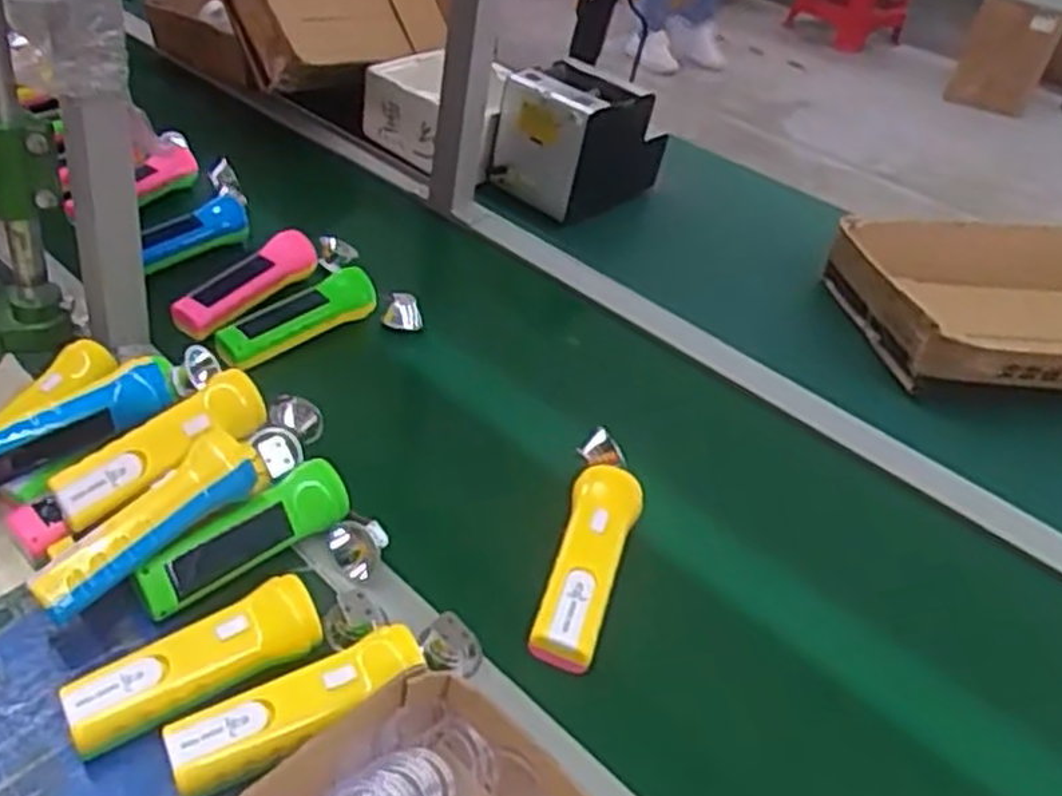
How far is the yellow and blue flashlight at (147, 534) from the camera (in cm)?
63.8
